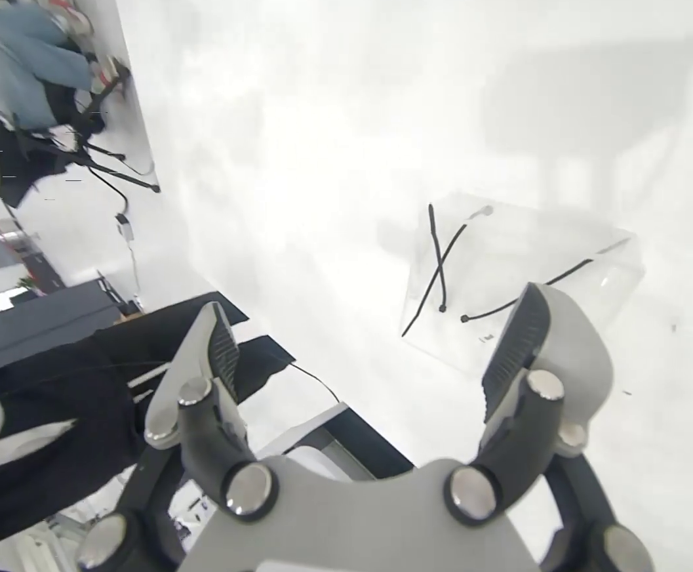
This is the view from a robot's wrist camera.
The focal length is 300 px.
Say how far point [692, 565] is from point [250, 317]. [cm]
Answer:
45.2
Give me the depth of point [65, 227]. [cm]
Answer:
426.2
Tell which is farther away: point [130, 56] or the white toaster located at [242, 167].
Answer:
not in view
